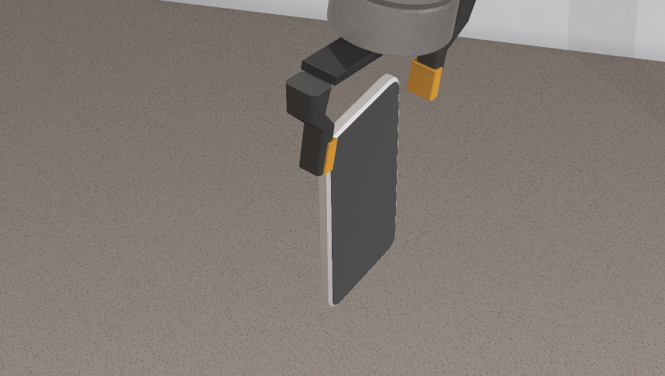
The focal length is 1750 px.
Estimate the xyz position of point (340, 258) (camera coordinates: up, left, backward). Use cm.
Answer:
(-4.0, -0.5, -99.5)

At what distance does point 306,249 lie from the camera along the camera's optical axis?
2839 mm

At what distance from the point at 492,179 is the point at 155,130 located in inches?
27.23

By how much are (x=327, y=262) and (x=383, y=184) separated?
5.6cm

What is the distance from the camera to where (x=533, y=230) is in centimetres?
290.0

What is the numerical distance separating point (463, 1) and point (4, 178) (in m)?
2.293

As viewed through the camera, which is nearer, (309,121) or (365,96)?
(309,121)

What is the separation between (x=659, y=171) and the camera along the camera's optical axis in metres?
3.151

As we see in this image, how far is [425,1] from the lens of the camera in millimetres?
883

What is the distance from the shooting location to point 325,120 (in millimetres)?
892

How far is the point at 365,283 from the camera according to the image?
271.3 centimetres

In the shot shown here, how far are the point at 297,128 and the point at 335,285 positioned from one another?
2394mm

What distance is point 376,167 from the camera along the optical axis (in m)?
0.982

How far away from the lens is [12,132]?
339.3cm

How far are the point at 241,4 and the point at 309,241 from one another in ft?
4.720

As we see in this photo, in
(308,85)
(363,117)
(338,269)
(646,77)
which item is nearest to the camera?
(308,85)

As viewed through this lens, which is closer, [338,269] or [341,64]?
[341,64]

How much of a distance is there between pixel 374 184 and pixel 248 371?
1480mm

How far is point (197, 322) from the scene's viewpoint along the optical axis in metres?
2.590

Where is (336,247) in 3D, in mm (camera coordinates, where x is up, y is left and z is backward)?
(-33, -2, -983)

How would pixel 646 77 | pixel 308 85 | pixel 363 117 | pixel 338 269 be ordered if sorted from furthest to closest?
pixel 646 77
pixel 338 269
pixel 363 117
pixel 308 85

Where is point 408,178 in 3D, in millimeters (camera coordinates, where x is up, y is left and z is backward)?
(16, -136, -3131)

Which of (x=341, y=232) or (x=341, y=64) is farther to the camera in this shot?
(x=341, y=232)
